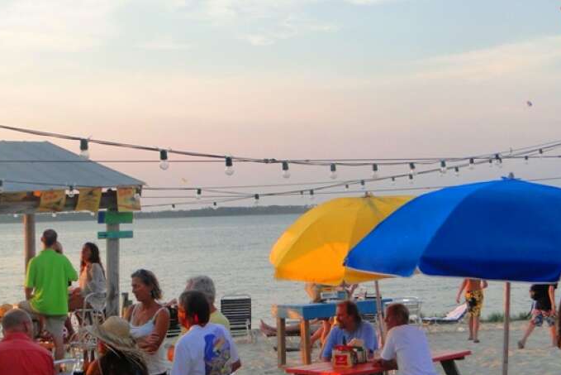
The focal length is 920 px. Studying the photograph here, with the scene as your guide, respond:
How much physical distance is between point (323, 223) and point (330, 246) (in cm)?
28

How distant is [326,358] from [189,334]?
2.81 meters

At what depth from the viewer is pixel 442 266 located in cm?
456

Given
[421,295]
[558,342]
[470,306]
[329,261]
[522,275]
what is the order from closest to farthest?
1. [522,275]
2. [558,342]
3. [329,261]
4. [470,306]
5. [421,295]

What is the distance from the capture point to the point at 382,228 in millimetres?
5391

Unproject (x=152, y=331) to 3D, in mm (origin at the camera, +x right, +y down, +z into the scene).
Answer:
(-921, 1034, 6565)

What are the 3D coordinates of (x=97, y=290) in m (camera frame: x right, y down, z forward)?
(-2.70, 1.52, 13.44)

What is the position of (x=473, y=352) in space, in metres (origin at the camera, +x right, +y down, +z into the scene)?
(2.68, 2.29, 12.80)

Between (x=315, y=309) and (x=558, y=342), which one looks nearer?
(x=558, y=342)

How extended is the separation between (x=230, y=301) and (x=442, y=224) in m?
12.0

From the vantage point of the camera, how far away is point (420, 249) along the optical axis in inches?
186

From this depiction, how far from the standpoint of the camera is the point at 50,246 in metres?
11.9

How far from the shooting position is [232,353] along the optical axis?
19.6 ft

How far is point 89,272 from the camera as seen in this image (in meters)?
13.5

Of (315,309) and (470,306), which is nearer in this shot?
(315,309)

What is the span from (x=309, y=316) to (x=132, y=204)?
5.01 metres

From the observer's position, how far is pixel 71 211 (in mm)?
14971

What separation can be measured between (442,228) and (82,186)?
36.6ft

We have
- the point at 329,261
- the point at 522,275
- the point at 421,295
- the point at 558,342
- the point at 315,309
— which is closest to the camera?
the point at 522,275

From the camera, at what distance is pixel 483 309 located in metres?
30.8

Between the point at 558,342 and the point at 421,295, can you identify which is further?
the point at 421,295

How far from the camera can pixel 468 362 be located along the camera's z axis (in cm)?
1190

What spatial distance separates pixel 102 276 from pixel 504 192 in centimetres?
944
